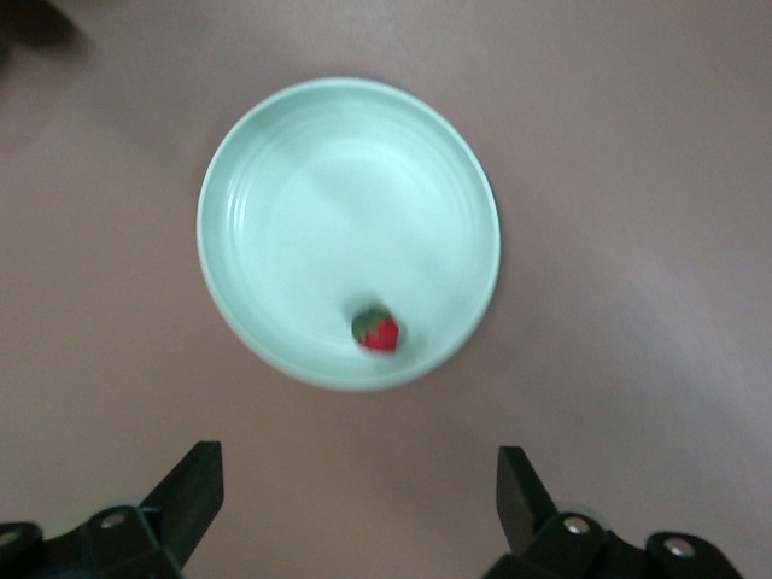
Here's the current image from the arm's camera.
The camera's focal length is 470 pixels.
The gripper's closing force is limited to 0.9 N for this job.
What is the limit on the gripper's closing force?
The closing force is limited to 0.9 N.
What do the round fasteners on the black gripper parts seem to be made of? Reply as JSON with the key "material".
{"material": "metal"}
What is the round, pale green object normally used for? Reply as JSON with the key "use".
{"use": "holding or serving food"}
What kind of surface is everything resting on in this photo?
A plain, brownish, smooth surface
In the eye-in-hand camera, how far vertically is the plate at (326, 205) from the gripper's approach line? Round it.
0.11 m up.
